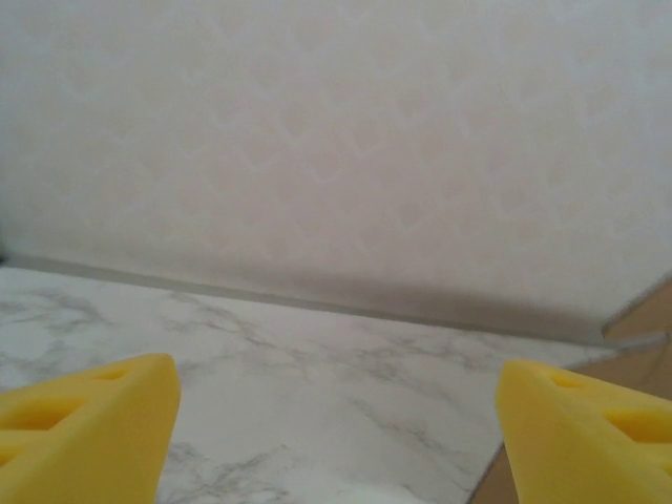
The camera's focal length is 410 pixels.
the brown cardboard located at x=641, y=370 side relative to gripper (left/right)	right
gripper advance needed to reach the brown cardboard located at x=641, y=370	5.4 cm
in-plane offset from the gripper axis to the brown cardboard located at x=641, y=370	right by 12.2 cm; down by 5.1 cm
